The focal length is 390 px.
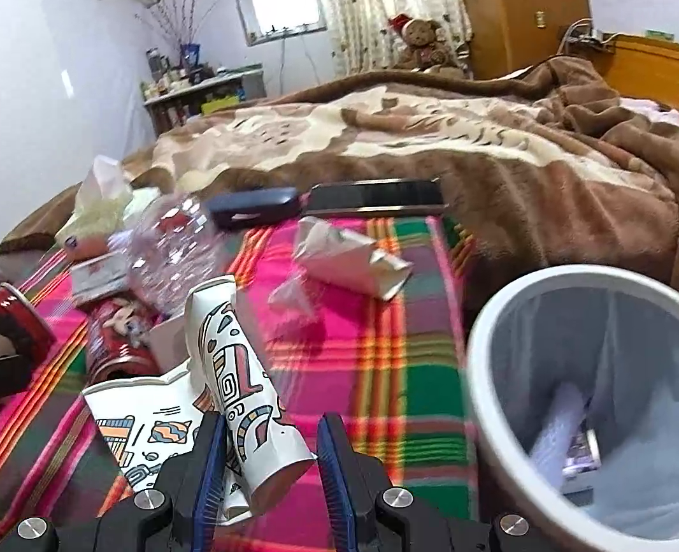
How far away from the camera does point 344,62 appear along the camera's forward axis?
92.25 inches

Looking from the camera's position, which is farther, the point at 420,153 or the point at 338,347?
the point at 420,153

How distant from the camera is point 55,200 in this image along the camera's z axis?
0.756 metres

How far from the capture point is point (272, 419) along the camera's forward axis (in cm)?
9.9

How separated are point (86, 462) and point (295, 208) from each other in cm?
32.5

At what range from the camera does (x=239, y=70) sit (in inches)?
94.99

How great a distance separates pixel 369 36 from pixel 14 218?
90.14 inches

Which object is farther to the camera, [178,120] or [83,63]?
[178,120]

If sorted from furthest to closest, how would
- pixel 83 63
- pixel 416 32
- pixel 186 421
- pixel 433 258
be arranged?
pixel 416 32, pixel 83 63, pixel 433 258, pixel 186 421

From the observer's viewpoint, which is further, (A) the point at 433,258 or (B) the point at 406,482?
(A) the point at 433,258

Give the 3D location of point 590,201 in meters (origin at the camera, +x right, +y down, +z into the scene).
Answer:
(0.431, -0.138, 0.561)

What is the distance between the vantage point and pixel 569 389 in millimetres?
310

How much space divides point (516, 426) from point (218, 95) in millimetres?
2603

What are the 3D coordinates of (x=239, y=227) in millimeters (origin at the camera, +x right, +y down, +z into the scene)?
(-112, -57, 434)

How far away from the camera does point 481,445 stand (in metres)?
0.179

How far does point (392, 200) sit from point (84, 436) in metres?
0.364

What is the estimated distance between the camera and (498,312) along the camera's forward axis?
25.0 centimetres

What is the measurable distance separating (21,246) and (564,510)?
951mm

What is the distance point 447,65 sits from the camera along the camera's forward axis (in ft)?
7.100

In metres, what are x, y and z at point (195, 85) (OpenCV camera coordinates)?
(-0.862, -1.275, 2.226)

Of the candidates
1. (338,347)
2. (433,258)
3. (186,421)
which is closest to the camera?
(186,421)

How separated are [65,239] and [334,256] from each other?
39.4 cm

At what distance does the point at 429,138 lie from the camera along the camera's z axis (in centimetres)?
88.8
